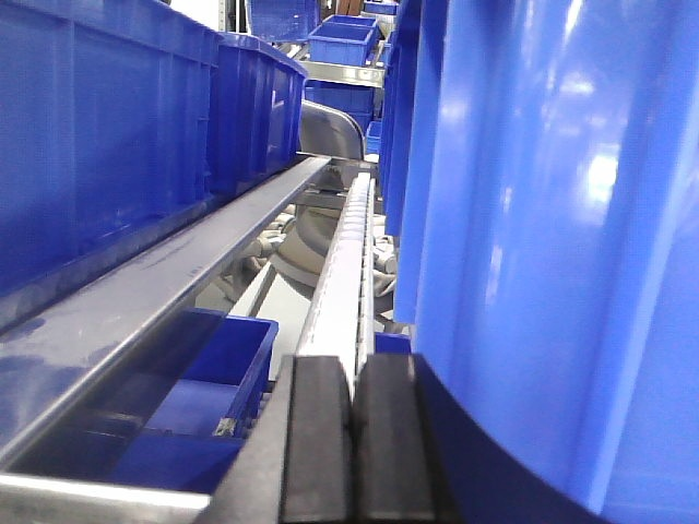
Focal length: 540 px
the big blue wall at (546, 218) distance from lens (m) = 0.154
the surface at (25, 418) camera range (m) = 0.193
the surface at (156, 158) depth (m) = 0.421
camera range to the surface at (296, 142) (m) = 0.906
camera distance difference the surface at (265, 140) vs the surface at (560, 39) (m) = 0.544
estimated depth of the surface at (605, 415) (m) = 0.162
